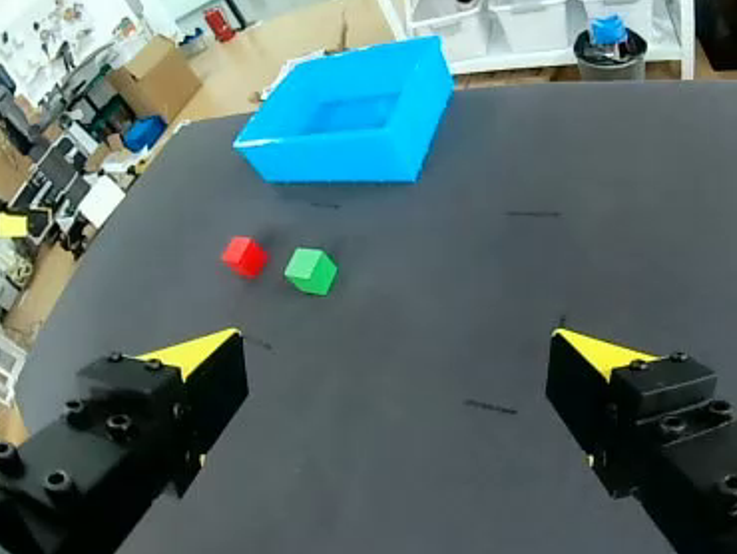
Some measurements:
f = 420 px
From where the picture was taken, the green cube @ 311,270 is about 364 millimeters away.
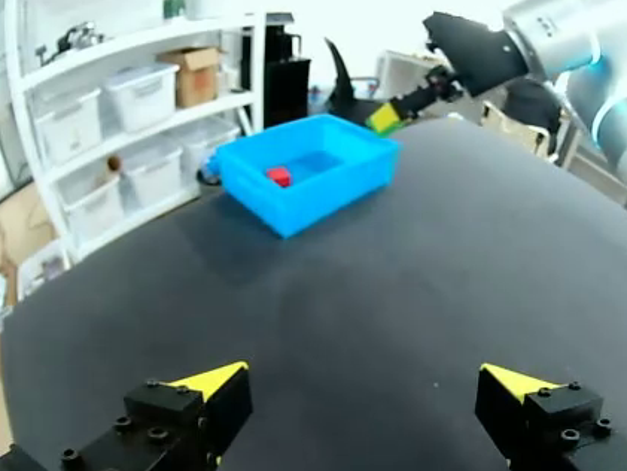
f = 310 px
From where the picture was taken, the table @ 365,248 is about 385 millimeters away.
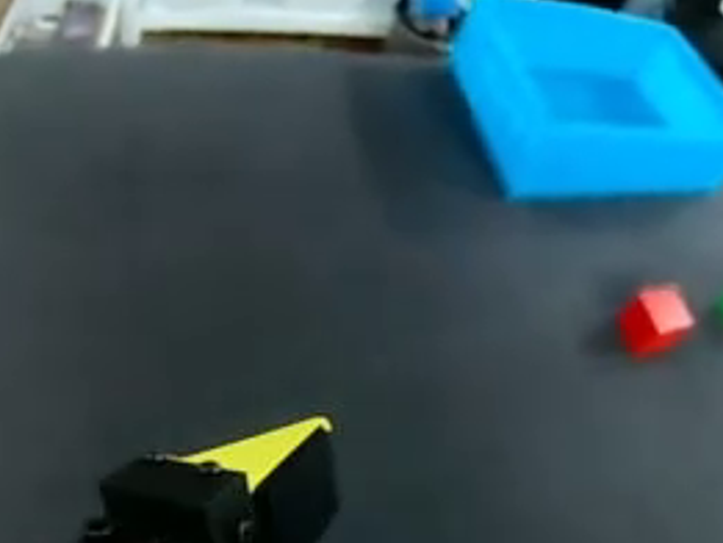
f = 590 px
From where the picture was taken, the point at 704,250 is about 401 millimeters away.
